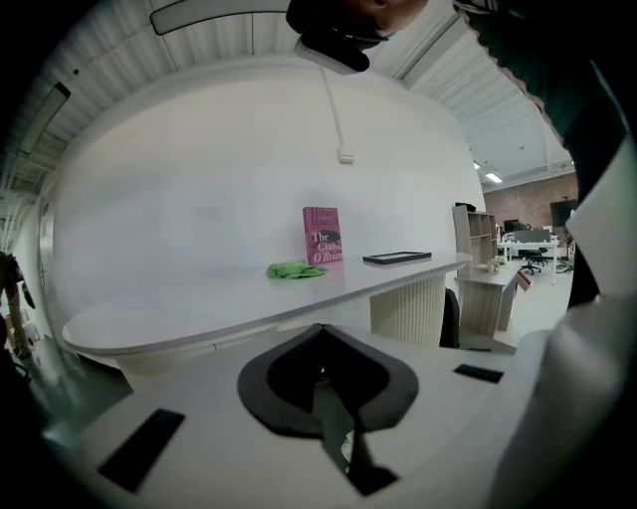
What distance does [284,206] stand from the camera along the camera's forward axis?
680 millimetres

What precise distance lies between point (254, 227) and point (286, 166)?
34.4 cm

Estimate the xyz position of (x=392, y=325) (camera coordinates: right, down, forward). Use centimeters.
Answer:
(24.5, 24.4, 44.3)

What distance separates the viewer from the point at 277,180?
2.209ft

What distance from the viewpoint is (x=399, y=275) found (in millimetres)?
310

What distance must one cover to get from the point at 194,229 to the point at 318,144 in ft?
2.518

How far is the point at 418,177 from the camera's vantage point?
0.891 meters

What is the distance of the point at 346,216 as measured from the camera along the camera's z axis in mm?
750

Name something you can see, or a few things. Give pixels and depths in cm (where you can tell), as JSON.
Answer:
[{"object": "crumpled green rag", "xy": [295, 268], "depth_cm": 41.4}, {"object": "upright pink book", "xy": [320, 237], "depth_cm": 60.9}, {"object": "white curved tabletop", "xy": [179, 312]}]

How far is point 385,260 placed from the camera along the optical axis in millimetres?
449

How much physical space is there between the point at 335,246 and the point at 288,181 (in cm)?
39.3

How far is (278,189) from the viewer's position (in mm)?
674

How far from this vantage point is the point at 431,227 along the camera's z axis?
90.3 cm

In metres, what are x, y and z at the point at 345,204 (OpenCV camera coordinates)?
(0.139, -0.252, 0.751)

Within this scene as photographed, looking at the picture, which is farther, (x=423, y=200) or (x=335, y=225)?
(x=423, y=200)

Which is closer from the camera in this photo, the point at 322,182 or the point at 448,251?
the point at 322,182

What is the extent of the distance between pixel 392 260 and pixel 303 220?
43.8 cm

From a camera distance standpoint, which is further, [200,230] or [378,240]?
[378,240]
